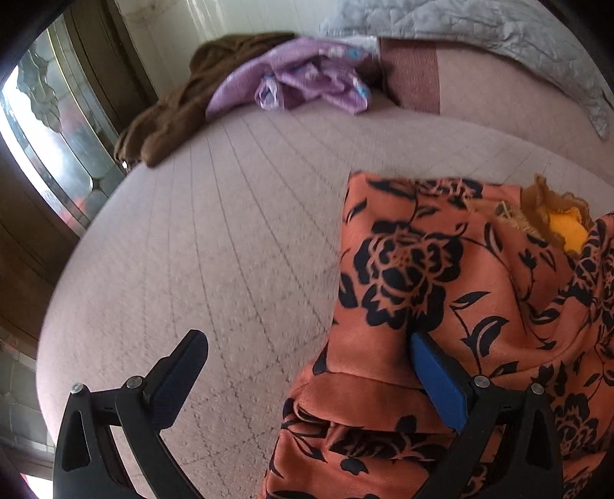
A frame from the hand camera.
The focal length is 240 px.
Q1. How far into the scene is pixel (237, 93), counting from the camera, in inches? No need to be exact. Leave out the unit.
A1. 12

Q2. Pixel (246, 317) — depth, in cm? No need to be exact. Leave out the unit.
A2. 14

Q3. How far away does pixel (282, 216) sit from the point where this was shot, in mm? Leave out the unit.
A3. 190

